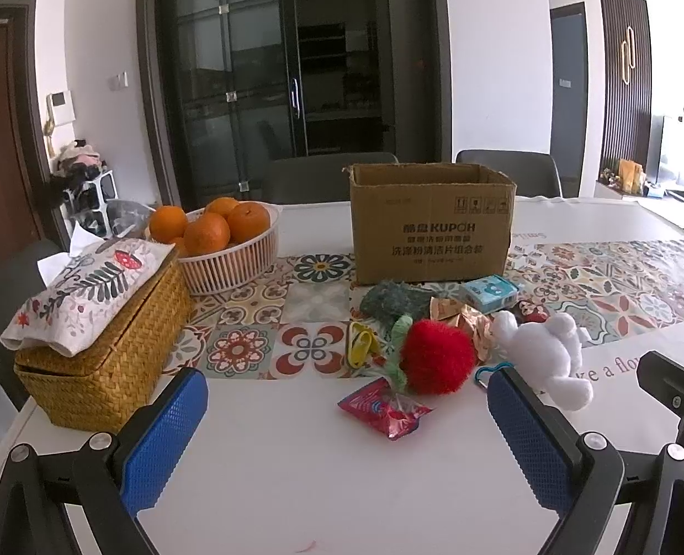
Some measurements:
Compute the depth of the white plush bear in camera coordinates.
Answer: about 11.2 inches
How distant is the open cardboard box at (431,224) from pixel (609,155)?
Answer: about 118.5 inches
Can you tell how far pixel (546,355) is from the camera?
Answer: about 11.3 inches
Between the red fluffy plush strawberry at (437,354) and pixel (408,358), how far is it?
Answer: about 1.1 inches
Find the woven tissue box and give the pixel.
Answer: (109,357)
